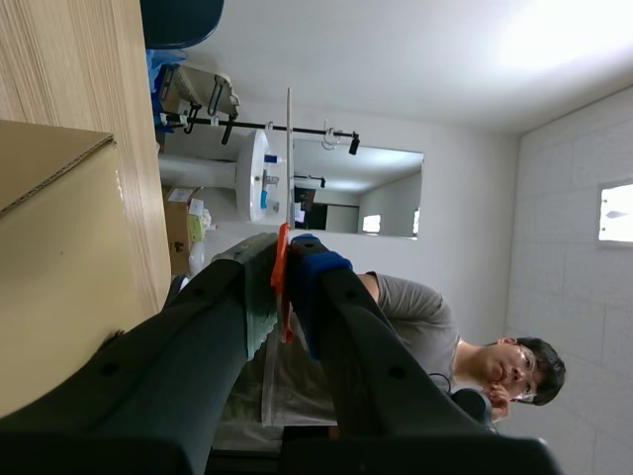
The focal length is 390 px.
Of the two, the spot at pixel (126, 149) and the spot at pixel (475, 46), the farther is the spot at pixel (475, 46).
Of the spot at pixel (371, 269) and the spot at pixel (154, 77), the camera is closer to the spot at pixel (154, 77).
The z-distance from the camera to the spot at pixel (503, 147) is 251cm.
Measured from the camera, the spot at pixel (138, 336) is 7cm away.
